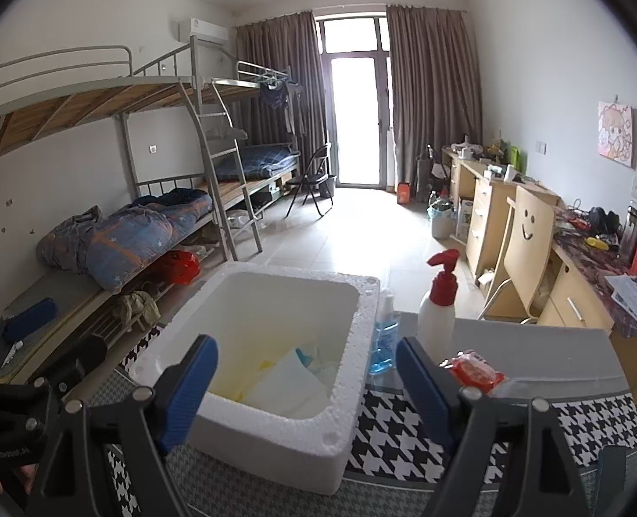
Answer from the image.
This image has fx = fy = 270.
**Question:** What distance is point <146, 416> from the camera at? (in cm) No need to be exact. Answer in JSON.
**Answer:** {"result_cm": 6}

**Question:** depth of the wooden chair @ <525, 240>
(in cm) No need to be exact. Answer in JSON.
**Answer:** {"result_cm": 85}

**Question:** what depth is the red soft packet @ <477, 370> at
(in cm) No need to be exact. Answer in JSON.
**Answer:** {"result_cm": 28}

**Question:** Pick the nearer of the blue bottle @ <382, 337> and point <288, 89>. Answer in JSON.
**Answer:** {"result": "blue bottle @ <382, 337>"}

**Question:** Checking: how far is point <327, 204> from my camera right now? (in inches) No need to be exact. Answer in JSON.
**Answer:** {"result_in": 123}

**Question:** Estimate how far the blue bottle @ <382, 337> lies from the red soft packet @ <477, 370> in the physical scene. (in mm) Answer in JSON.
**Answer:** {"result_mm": 145}

